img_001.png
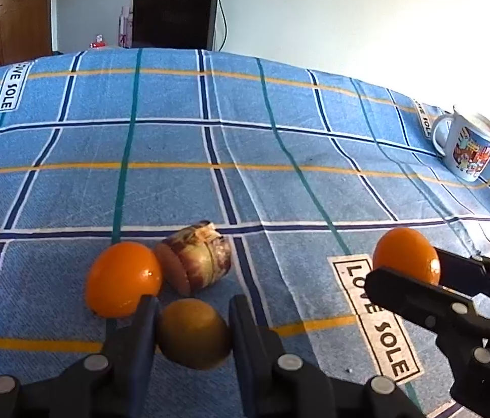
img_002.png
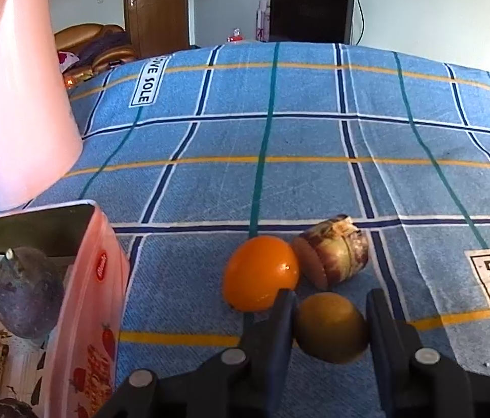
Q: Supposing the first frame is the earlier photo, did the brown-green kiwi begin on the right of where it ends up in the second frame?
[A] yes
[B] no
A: B
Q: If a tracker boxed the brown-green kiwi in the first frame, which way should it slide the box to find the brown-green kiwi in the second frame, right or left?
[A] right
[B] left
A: A
